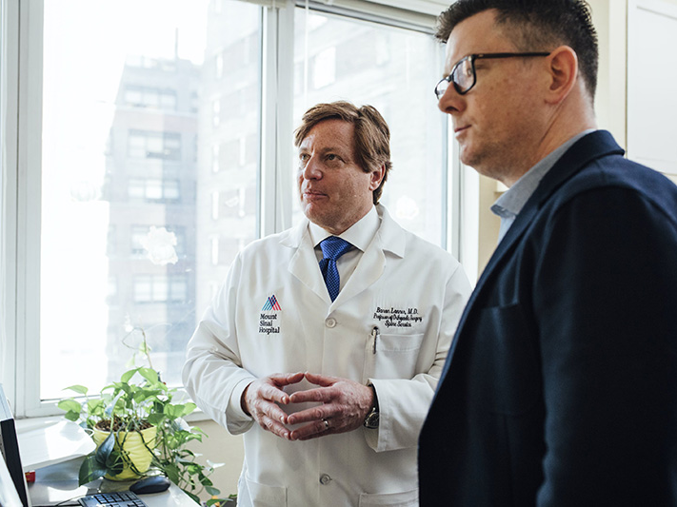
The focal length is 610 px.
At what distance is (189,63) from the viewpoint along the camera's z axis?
2.21 m

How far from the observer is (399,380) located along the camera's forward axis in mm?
1381

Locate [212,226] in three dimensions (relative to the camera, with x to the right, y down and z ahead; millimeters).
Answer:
(-466, -99, 2257)

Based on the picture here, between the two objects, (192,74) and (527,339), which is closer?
(527,339)

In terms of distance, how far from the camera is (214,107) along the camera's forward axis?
2257 mm

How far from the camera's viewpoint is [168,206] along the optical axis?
2173 mm

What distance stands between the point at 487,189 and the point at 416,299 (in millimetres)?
1301

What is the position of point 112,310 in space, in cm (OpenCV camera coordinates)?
(-78, 20, 210)

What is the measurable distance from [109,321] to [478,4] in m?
1.69

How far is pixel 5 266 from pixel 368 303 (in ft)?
3.94

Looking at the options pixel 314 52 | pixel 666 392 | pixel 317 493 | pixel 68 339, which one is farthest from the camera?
pixel 314 52

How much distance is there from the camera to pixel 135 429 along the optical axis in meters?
1.55

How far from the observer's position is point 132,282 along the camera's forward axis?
6.98ft

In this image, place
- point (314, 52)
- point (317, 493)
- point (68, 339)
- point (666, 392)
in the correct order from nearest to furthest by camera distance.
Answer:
point (666, 392) < point (317, 493) < point (68, 339) < point (314, 52)

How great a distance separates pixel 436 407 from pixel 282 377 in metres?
0.63

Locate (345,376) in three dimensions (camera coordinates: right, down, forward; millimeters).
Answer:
(16, 291, 1440)

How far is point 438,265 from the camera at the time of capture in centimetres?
157

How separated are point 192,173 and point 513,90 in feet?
5.25

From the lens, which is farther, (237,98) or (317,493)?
(237,98)

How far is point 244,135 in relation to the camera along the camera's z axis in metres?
2.32

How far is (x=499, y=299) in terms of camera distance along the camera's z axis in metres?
0.73

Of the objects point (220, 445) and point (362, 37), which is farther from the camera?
point (362, 37)

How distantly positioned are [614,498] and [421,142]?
2.21m
